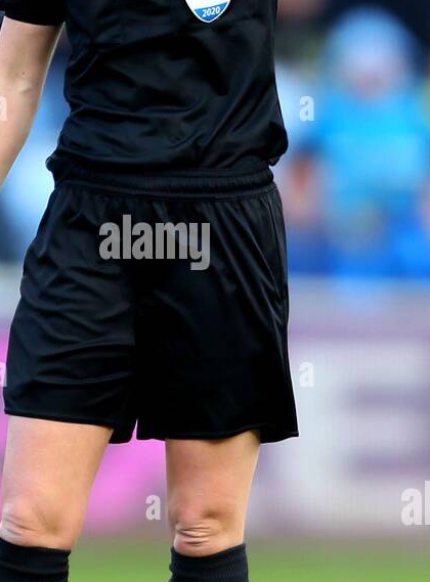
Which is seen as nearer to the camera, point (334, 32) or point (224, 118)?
point (224, 118)

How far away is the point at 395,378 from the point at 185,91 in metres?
6.15

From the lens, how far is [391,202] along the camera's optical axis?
10760mm

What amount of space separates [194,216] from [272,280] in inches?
9.3

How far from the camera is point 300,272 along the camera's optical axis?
11.0 meters

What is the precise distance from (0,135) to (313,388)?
590cm

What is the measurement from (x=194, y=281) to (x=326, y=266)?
21.2ft

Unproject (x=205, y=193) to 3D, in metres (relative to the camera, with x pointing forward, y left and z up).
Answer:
(4.42, 0.02, 0.19)

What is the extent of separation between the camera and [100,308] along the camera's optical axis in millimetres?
4398

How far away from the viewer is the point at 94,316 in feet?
14.4

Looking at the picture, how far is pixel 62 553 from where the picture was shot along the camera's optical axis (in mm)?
4451

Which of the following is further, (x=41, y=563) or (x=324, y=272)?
(x=324, y=272)

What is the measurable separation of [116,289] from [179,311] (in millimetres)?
131

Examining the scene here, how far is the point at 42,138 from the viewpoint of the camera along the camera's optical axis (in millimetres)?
11223

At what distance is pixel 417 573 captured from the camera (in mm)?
10255

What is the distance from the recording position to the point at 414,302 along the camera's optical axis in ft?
34.7

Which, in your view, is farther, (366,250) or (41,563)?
(366,250)

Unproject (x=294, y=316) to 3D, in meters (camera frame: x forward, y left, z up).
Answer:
(10.62, -0.37, -0.12)

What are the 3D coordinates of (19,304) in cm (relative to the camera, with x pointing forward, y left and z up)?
(452, 39, -3)

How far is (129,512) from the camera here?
34.3 ft

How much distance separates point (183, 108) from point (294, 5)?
7.65 metres
